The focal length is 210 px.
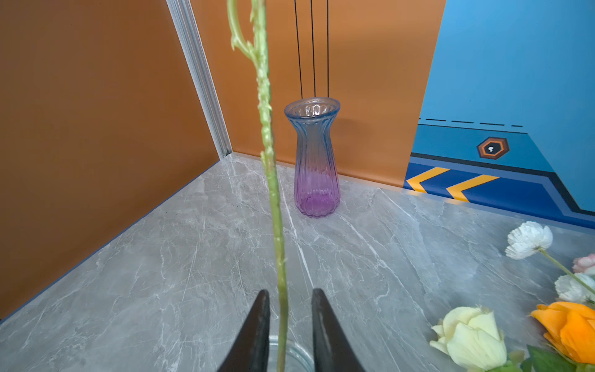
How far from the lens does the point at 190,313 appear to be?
0.338 m

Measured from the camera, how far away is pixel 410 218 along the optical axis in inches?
17.16

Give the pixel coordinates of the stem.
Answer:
(273, 193)

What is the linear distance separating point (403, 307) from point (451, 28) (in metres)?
0.429

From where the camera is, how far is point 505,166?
41.1cm

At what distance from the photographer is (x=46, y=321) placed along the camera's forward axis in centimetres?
35.8

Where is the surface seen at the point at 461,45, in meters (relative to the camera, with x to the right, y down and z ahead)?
(0.292, -0.214, 0.355)

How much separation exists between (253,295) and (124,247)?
33.4 cm

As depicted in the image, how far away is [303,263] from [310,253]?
0.025 metres

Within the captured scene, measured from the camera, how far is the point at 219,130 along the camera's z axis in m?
0.753

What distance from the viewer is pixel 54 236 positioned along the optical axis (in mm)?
465

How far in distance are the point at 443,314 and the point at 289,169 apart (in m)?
0.454

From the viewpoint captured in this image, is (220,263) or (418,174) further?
(418,174)

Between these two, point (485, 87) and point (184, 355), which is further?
point (485, 87)

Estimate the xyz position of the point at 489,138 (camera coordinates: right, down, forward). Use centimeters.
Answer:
(38.4, -7.4, 40.1)

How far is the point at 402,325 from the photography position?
0.290 meters

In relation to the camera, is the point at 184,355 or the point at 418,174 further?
the point at 418,174

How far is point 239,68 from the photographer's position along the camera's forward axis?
0.602m
